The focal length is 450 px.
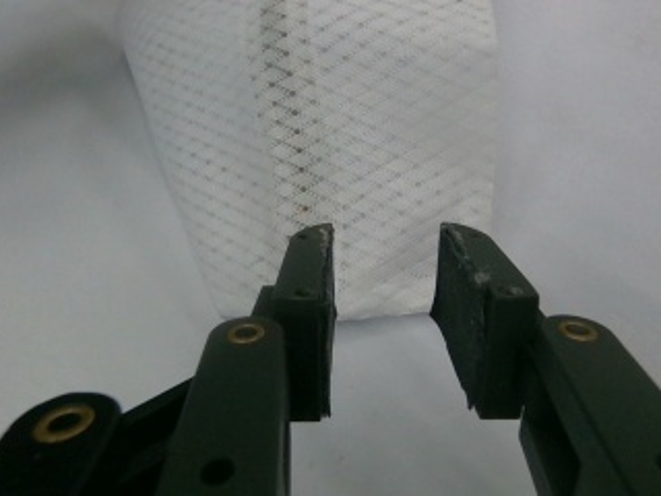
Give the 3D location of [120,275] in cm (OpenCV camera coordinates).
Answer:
(-9.1, 1.2, 20.2)

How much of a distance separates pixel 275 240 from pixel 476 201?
7.7 centimetres

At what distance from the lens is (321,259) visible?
0.089 meters

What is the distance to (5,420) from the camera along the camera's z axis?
191 millimetres

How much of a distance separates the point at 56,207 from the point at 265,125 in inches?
5.14

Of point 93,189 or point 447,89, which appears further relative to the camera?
point 93,189

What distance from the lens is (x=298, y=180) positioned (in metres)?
0.169

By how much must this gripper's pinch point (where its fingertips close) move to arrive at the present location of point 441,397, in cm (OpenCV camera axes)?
(2.0, 4.1, 3.3)

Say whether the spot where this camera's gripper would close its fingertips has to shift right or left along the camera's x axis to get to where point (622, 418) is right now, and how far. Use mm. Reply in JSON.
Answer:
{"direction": "right", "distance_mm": 18}

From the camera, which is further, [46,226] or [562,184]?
[46,226]

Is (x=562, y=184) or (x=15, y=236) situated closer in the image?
(x=562, y=184)

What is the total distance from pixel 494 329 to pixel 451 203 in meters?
0.098

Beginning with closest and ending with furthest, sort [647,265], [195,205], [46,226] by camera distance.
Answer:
[647,265] → [195,205] → [46,226]

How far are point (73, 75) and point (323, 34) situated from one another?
0.614 feet

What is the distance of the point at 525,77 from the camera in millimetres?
189

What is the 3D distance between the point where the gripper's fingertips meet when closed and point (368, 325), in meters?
0.054

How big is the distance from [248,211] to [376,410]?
0.087 m

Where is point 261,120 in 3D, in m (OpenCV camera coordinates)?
(-0.026, -0.048, 0.170)

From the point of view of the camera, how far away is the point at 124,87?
9.94 inches

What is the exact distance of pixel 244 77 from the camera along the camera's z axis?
0.170 m

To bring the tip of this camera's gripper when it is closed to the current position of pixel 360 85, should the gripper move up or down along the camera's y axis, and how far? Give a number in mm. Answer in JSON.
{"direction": "up", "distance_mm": 67}

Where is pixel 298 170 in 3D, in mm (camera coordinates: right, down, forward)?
(-12, -29, 168)

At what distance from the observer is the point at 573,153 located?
0.552 ft

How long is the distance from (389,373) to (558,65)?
0.149m

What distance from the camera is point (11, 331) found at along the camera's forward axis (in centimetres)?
20.9

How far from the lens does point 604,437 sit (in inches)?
1.90

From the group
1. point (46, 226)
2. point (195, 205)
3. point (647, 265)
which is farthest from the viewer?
point (46, 226)
